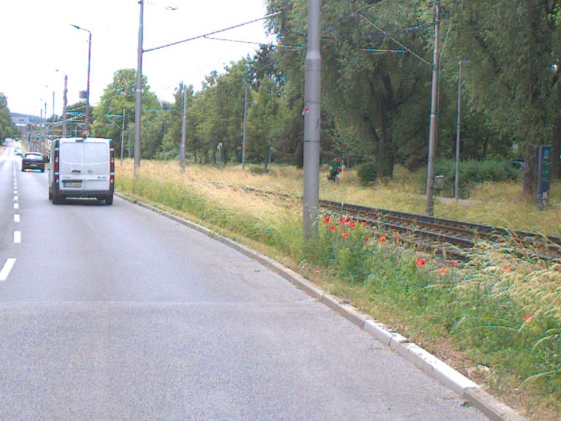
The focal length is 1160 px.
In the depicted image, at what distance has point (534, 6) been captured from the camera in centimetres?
5128

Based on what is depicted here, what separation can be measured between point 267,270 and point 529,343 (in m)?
7.08

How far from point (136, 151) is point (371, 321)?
3269cm

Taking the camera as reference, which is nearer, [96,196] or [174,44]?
[96,196]

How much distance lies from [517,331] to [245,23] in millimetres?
35001

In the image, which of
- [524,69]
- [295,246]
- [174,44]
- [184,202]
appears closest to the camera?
[295,246]

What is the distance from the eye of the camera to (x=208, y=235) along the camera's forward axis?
2220 centimetres

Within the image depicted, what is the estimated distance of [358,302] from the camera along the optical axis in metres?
11.8

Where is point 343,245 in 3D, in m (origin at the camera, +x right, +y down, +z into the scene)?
(0.80, 0.43, 14.93)

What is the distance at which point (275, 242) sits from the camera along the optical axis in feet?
63.0

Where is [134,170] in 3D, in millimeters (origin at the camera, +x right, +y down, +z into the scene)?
(-5101, -1332, 40006)

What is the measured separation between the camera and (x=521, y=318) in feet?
31.5

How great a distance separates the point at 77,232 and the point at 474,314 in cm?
1392

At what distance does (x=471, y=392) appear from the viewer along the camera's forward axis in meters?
7.66

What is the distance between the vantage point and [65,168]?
3361 centimetres

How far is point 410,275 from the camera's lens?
13.9 metres

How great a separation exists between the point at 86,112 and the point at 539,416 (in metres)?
67.6

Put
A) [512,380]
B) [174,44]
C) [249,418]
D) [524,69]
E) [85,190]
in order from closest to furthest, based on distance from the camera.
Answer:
[249,418] → [512,380] → [85,190] → [174,44] → [524,69]

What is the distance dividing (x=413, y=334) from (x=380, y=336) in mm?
331

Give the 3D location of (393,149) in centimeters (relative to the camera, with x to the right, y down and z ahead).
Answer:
(713, -373, 7397)

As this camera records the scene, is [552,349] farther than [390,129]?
No

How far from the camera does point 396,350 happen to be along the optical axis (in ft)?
30.6

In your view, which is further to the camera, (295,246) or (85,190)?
(85,190)
